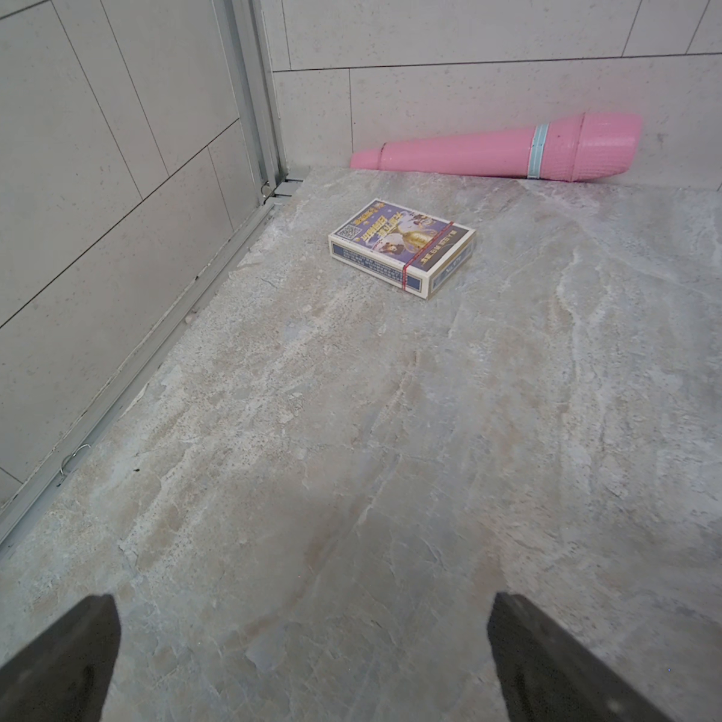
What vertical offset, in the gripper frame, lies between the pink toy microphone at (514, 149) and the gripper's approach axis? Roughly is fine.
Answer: Just 96 mm up.
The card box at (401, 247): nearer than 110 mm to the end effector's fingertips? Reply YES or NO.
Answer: NO
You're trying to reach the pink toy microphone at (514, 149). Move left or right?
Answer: Confirmed: right.
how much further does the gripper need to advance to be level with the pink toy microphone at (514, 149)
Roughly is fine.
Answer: Approximately 306 mm.
